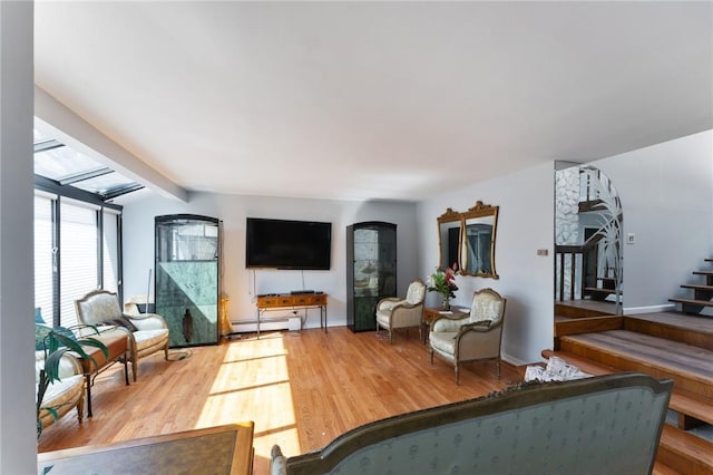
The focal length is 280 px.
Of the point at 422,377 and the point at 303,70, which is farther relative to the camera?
the point at 422,377

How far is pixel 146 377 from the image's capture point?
10.3 ft

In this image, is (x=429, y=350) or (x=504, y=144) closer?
(x=504, y=144)

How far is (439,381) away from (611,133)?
286cm

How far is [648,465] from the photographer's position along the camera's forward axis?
4.32ft

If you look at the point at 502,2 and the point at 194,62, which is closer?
the point at 502,2

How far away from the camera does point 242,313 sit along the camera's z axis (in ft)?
15.8

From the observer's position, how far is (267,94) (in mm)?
1674

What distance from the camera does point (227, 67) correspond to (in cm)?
144

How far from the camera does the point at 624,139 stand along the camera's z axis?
2502 mm

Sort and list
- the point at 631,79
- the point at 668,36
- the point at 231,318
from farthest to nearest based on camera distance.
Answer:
1. the point at 231,318
2. the point at 631,79
3. the point at 668,36

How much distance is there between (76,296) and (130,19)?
147 inches

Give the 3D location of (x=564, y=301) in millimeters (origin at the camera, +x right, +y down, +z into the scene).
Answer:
(2382, 734, 3160)

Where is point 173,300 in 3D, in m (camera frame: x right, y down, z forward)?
(-2.71, 0.93, 4.08)

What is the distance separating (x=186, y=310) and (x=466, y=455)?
14.2 ft

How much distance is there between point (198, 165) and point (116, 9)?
2206mm

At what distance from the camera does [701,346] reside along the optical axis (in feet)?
9.12

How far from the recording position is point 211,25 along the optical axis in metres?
1.16

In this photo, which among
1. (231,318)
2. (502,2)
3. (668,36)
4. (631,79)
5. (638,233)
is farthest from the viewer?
(231,318)

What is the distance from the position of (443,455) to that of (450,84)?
69.0 inches

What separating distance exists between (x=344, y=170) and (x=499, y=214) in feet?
7.26

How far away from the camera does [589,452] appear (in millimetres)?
1147

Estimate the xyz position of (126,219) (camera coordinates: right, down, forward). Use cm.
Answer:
(-365, -29, 438)
